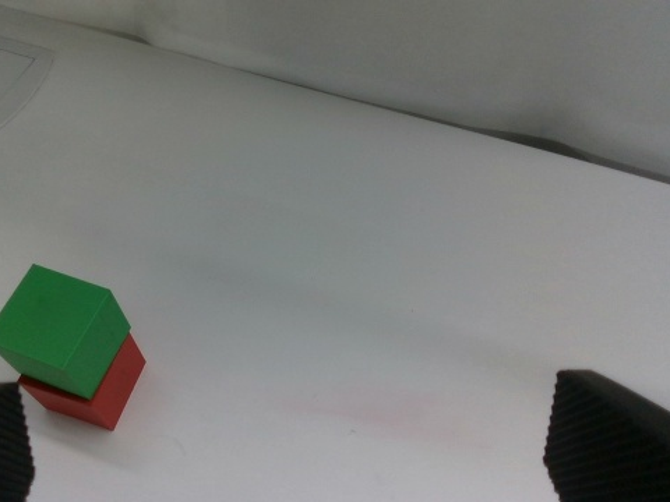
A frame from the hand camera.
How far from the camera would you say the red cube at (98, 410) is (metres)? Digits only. 0.383
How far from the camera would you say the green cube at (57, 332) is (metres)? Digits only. 0.333
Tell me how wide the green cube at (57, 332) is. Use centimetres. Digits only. 6.6
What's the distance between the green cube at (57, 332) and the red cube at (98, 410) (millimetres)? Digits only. 74
